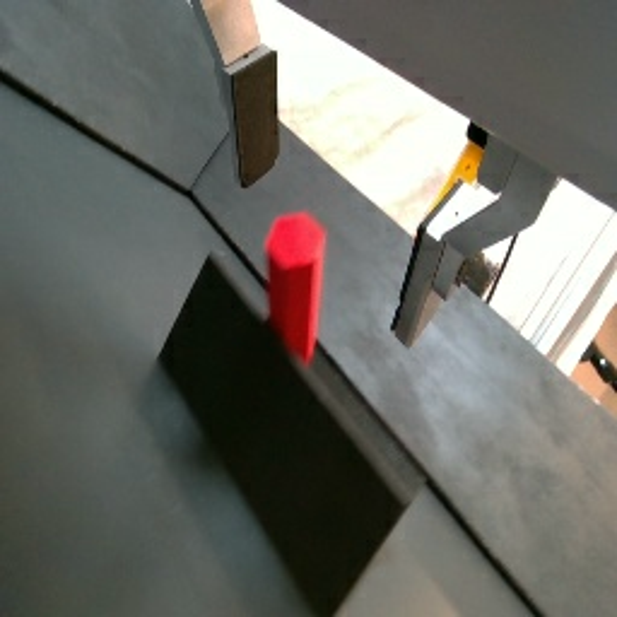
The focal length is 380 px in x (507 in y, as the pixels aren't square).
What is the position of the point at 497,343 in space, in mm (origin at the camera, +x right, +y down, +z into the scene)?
(222, 27, 424)

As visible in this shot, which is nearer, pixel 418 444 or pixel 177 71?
pixel 418 444

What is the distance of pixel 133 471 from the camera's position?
0.129 metres

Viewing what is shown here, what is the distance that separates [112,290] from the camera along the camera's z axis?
0.203 meters

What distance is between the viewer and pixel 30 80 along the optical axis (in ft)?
1.077

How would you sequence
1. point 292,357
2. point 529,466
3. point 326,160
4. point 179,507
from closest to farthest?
point 179,507 → point 292,357 → point 529,466 → point 326,160

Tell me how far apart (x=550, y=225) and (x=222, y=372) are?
20.46 inches

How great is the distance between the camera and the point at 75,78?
14.37 inches

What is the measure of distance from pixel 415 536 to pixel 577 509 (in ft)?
0.634

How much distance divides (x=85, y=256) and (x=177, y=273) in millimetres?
81

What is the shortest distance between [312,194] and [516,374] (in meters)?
0.305

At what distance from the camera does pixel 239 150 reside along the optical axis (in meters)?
0.146

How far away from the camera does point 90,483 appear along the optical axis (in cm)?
11.5

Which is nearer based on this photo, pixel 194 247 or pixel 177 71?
pixel 194 247

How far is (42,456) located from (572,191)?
0.615 meters

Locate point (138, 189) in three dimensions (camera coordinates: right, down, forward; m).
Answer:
(-0.163, -0.092, 0.376)

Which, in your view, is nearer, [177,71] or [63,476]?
[63,476]

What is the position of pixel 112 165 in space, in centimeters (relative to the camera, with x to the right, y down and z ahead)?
(-18.8, -10.9, 37.2)

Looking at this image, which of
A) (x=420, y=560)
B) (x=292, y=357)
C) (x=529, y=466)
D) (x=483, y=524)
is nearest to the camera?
(x=292, y=357)

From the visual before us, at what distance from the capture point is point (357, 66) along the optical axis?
62.8cm

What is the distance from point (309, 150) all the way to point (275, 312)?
0.463 meters

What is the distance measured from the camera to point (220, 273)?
175 millimetres

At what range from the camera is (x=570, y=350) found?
45.9 centimetres
